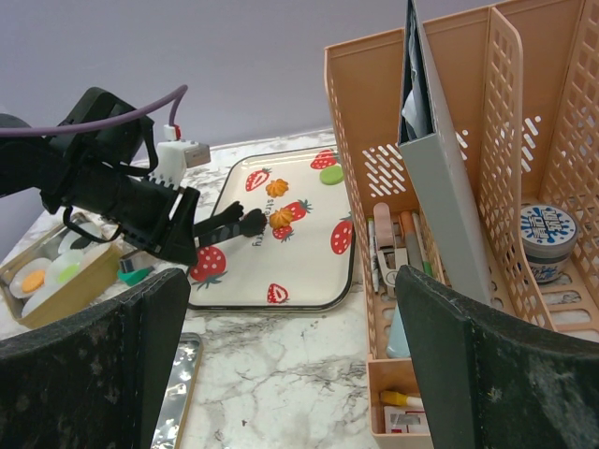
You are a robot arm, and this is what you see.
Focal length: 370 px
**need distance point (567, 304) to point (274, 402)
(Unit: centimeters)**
34.7 centimetres

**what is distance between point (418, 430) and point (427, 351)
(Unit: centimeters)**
27.6 centimetres

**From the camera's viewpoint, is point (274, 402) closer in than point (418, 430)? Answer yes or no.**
no

